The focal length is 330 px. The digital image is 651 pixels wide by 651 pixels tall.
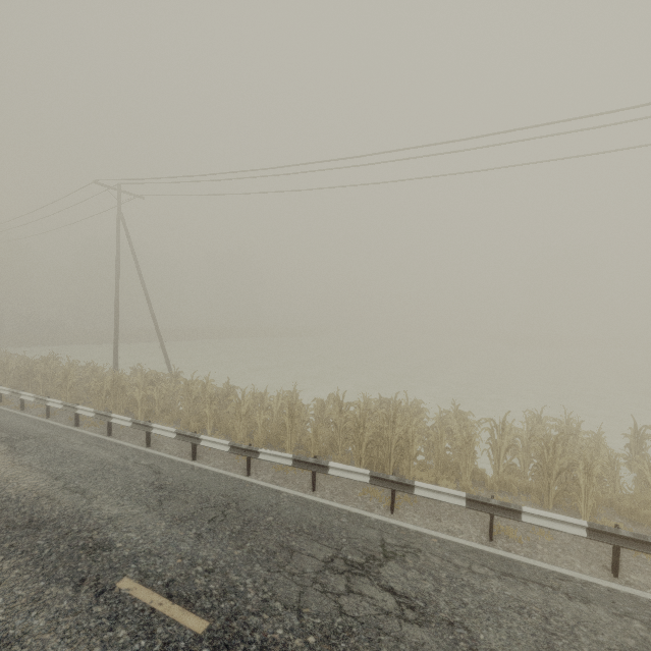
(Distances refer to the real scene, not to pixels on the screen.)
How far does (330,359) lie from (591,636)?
31.7 m

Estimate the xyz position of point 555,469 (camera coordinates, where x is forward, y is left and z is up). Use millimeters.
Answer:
(7762, -5486, -3448)

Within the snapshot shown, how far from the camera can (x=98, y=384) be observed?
13.3 m

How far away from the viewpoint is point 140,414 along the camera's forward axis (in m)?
13.1

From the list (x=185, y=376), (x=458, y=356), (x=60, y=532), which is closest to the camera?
(x=60, y=532)

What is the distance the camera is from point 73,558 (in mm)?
5552

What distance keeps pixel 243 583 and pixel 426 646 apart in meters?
2.77

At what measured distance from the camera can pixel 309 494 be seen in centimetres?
796

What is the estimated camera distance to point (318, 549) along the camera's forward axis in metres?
5.98

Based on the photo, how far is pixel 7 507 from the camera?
6896 millimetres

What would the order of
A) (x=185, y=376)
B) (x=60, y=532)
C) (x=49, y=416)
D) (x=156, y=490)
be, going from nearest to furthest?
1. (x=60, y=532)
2. (x=156, y=490)
3. (x=49, y=416)
4. (x=185, y=376)

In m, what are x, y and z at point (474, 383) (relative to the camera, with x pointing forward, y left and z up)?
(25.53, -11.65, -4.63)

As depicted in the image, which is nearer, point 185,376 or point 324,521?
point 324,521

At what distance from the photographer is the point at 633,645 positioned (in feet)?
14.4

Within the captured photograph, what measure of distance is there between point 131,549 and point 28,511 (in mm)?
2923

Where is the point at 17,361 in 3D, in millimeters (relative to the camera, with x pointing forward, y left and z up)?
(19615, 18553, -2213)

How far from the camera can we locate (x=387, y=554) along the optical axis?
5919 millimetres

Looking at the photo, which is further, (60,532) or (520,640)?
(60,532)

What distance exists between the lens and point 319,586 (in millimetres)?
5144

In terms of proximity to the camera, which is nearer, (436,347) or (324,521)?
(324,521)
